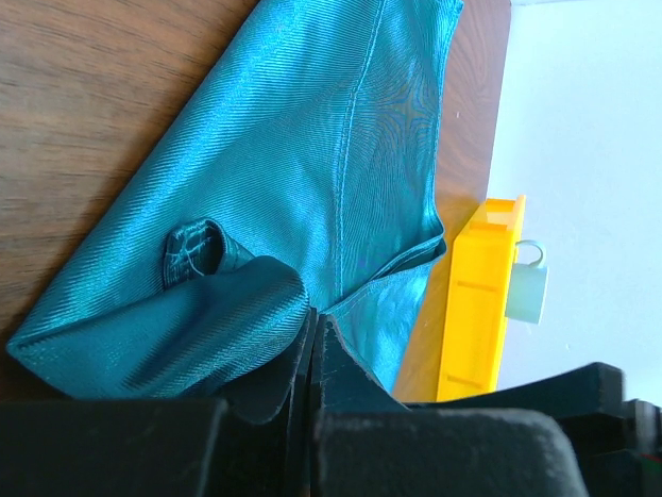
Which is nearer to us in this shot, the napkin located at <343, 154> or the tray located at <476, 314>?
=> The napkin
How far does point <233, 290> lie from the point of view of this shot, in cm?
=> 10.1 centimeters
I want to know how far point <167, 130> is from the camera. Give it in cm.
=> 9.4 centimeters
